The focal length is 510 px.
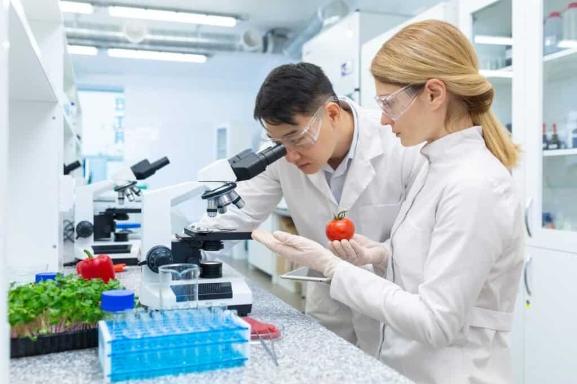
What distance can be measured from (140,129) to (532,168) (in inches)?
288

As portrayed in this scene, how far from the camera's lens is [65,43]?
245 centimetres

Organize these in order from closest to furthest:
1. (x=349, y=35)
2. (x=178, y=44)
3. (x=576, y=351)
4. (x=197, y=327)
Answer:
(x=197, y=327) < (x=576, y=351) < (x=349, y=35) < (x=178, y=44)

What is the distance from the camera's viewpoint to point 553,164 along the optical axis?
2.25 m

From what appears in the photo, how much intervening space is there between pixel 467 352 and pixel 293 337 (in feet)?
1.31

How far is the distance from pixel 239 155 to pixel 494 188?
2.00 feet

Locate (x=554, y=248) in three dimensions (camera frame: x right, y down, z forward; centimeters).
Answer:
(111, 23, 212)

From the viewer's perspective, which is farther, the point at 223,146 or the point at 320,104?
the point at 223,146

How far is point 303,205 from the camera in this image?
1.75 metres

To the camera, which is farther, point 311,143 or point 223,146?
point 223,146

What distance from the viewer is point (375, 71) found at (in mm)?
1273

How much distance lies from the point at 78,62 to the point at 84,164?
2421 millimetres

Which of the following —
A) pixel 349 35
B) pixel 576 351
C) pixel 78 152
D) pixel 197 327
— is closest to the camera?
pixel 197 327

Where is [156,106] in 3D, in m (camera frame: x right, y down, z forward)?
(-2.25, -1.46, 8.60)

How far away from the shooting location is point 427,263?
3.62 ft

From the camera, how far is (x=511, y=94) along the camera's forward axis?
2.43 m

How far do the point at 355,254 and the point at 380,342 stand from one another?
25cm

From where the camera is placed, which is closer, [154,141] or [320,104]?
[320,104]

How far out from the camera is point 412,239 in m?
1.21

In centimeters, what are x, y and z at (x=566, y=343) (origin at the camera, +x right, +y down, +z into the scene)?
(112, 61, 204)

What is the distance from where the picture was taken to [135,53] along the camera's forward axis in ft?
22.7

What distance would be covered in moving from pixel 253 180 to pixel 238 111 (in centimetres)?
730

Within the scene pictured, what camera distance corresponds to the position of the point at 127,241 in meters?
2.55
